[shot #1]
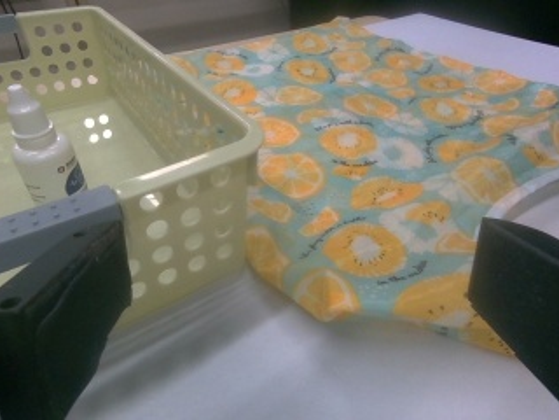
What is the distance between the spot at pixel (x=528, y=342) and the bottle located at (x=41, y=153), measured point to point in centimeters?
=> 21.6 centimeters
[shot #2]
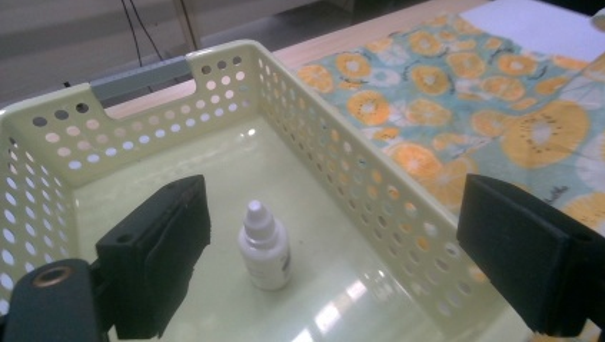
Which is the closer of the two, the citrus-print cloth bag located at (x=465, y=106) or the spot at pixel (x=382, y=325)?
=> the spot at pixel (x=382, y=325)
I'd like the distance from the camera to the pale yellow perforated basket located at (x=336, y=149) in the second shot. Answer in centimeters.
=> 22.6 centimeters
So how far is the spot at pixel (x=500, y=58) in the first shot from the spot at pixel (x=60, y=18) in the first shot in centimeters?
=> 48.0 centimeters
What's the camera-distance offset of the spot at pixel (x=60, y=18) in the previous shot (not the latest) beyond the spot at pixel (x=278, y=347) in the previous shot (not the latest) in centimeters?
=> 14.1 centimeters
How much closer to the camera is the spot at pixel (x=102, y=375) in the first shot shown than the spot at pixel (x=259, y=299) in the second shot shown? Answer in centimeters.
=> 5.7 centimeters
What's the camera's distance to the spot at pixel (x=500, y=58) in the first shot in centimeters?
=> 46.7 centimeters
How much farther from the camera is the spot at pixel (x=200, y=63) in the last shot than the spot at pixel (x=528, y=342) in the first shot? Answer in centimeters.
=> 19.7 centimeters
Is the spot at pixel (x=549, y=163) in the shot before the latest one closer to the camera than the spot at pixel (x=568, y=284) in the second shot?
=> no
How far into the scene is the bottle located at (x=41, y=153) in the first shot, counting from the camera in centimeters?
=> 19.1 centimeters
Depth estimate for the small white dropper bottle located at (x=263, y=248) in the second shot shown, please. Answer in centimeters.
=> 17.5 centimeters
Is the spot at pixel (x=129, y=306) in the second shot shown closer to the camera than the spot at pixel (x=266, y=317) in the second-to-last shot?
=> yes
